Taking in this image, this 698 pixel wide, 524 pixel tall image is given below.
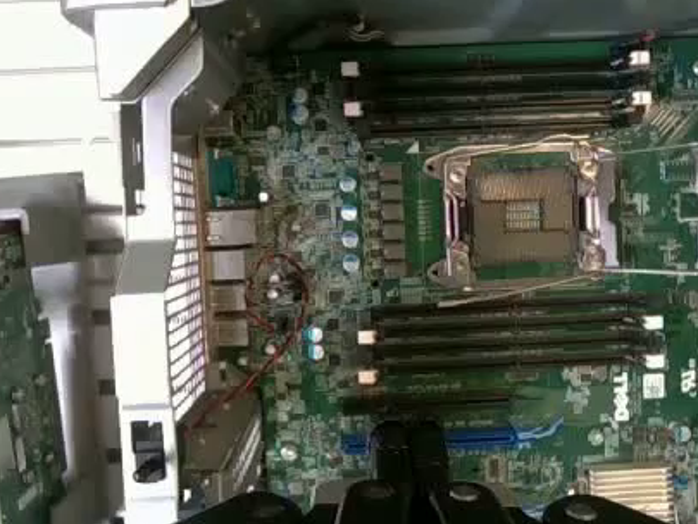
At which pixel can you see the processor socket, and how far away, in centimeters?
(526, 211), 35.8 centimeters

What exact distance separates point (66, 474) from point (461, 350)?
22.2 cm

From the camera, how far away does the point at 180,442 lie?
0.230m

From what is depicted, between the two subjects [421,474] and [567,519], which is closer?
[567,519]

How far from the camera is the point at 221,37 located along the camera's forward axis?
252mm

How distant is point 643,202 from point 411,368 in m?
0.152

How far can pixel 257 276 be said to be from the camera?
361 millimetres

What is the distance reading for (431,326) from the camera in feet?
1.181

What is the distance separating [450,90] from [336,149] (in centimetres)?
6.7

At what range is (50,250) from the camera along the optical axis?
0.362 meters

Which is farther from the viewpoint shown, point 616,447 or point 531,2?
point 616,447

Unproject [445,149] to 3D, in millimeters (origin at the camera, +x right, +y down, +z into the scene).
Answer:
(51, -60, 357)

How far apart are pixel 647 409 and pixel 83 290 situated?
315mm

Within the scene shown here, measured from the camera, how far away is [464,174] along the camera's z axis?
0.354 m

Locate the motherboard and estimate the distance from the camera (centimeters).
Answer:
[305,250], 36.1 centimeters

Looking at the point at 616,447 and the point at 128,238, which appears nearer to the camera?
the point at 128,238

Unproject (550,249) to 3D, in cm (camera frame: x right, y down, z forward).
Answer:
(10.7, -0.7, 35.8)

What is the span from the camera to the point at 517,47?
0.354 meters

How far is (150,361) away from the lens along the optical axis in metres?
0.212
